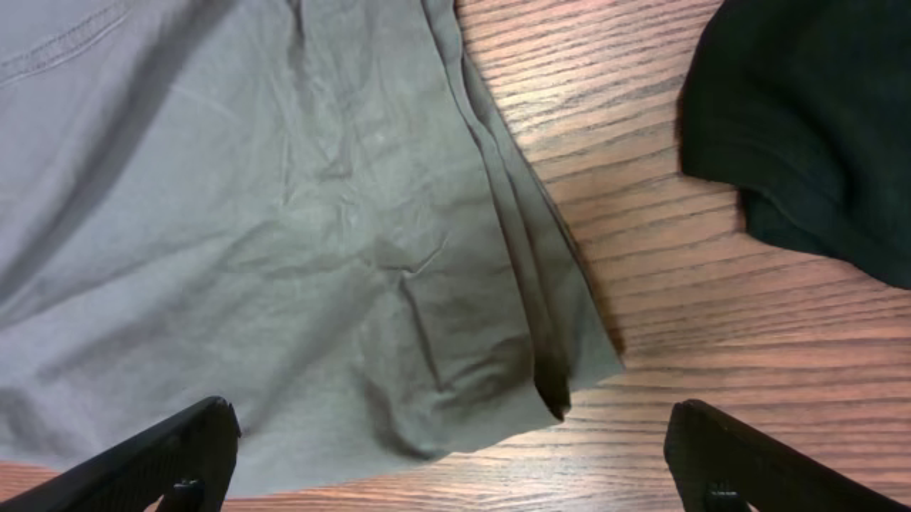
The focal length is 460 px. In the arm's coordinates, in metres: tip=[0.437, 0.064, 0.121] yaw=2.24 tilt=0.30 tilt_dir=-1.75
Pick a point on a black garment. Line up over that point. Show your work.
Black garment: pixel (794, 101)
Where the gripper would land: (506, 274)
Error right in the picture ≈ 0.103 m
Error up in the picture ≈ 0.074 m
Picture right, in the arm's axes = (cos(yaw), sin(yaw)) = (cos(2.24), sin(2.24)) = (-0.620, 0.784)
Picture up, in the arm's axes = (-sin(yaw), cos(yaw)) = (-0.784, -0.620)
Move = error right × picture right + error up × picture up = 0.103 × (-0.620, 0.784) + 0.074 × (-0.784, -0.620) = (-0.122, 0.035) m
Goal = tip + move = (0.437, 0.064) + (-0.122, 0.035) = (0.315, 0.099) m
Distance to move = √((-0.122)² + 0.035²) = 0.127 m
Lined up before moving (within 0.02 m)? 0.127 ≥ 0.02, so no
